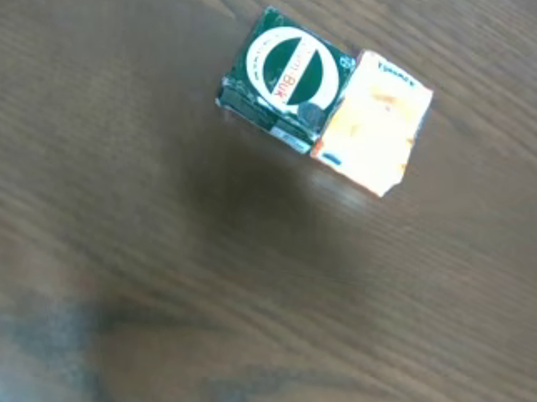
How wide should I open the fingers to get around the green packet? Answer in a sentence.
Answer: Width-wise, the green packet comes in at 6.2cm.
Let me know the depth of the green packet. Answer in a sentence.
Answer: The estimated depth of the green packet from the camera is 30.6cm.
